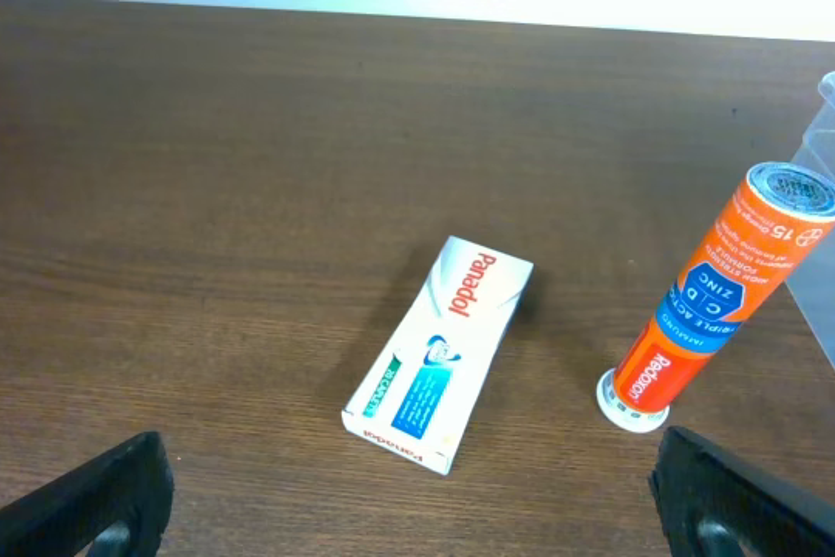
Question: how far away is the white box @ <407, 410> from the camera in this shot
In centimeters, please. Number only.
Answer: 21.4

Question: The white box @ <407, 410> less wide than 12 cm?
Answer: Yes.

